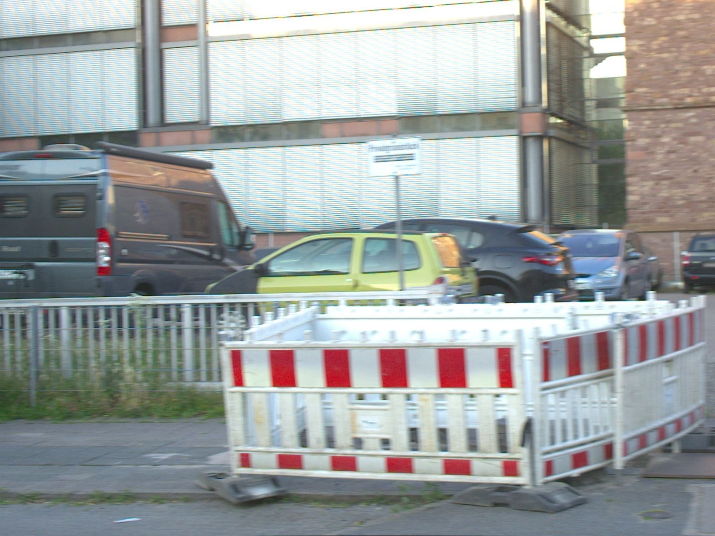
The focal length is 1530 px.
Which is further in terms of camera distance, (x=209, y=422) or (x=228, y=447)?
(x=209, y=422)

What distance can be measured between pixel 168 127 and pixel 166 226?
35.7m

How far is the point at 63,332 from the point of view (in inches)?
615

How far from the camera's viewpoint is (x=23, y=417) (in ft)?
49.1

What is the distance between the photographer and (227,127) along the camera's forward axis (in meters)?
54.6

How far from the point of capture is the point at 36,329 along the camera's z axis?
15.7 meters

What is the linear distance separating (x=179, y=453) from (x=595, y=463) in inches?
158

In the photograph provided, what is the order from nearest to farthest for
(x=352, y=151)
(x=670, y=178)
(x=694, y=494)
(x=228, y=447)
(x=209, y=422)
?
(x=694, y=494), (x=228, y=447), (x=209, y=422), (x=670, y=178), (x=352, y=151)

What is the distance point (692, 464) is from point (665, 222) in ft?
130

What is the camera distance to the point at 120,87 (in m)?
56.0

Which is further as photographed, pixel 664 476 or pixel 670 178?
pixel 670 178

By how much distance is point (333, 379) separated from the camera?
392 inches

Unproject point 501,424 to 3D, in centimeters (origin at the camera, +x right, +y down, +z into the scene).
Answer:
(114, 123, 1215)

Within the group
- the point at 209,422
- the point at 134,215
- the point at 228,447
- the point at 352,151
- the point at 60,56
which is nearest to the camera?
the point at 228,447

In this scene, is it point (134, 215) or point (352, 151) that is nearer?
point (134, 215)

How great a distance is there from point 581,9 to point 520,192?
821cm

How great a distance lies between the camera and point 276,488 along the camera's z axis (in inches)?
405

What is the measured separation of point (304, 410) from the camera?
12029 mm

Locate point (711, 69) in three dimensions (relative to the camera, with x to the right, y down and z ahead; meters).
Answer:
(11.40, -6.36, 49.23)

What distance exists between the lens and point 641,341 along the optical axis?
10.1 meters

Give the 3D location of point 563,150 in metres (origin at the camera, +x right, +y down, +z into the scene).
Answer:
(6.95, -3.96, 51.66)

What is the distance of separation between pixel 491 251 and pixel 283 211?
111 ft

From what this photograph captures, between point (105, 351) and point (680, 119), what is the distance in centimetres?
3641
